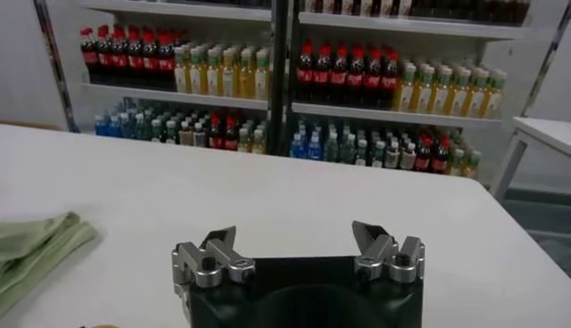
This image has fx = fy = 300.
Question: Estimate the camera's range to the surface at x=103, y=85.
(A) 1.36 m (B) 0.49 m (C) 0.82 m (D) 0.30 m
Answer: A

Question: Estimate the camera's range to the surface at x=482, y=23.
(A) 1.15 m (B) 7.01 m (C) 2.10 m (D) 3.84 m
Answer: A

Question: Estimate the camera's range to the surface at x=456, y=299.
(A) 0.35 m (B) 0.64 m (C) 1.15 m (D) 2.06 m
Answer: A

